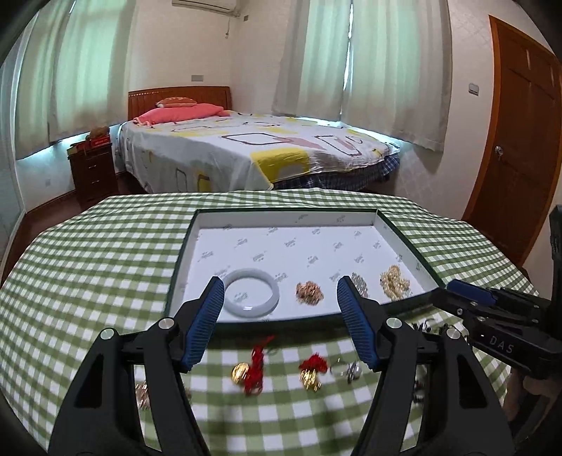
Between the spot at pixel (117, 104) and the spot at pixel (455, 162), which is nearer the lens?
Answer:
spot at pixel (455, 162)
I'd like the distance from the camera to the bed located at (246, 151). Use m. Leave out the unit.
Answer:
0.566
Work out how far the white-lined tray located at (400, 242) is from the camera's viewpoint. Use m. Leave out the unit.
Answer:
0.324
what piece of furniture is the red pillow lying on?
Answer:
bed
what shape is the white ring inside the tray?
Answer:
round
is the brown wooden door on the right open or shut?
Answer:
shut
Depth estimate for the spot at pixel (223, 380), please. Use m. Leave out the unit.
Answer:
0.152
